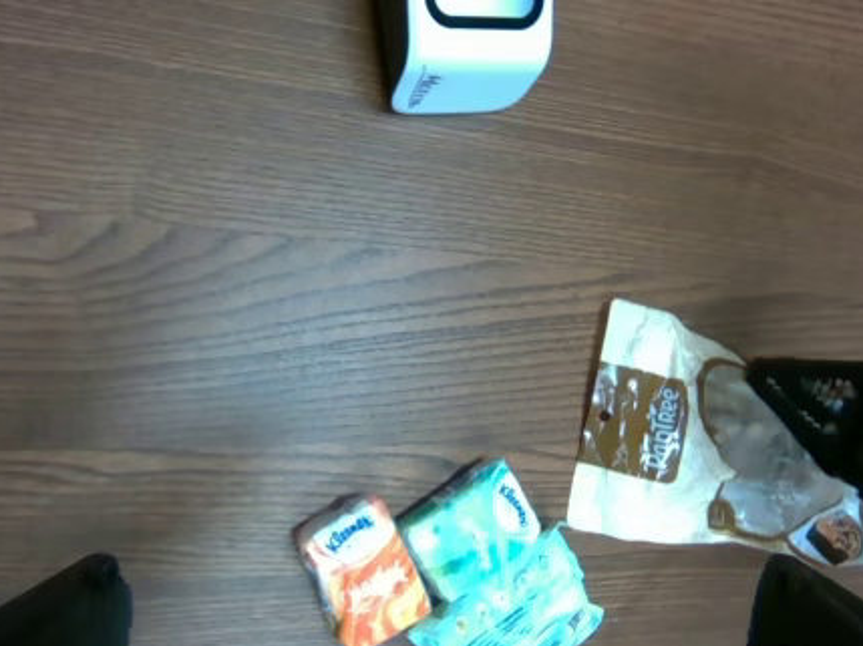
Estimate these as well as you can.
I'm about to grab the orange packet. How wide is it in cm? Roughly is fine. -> 5 centimetres
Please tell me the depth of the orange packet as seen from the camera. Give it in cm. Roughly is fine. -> 35 centimetres
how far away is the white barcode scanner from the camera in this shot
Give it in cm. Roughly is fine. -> 36 centimetres
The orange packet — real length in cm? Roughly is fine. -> 8 centimetres
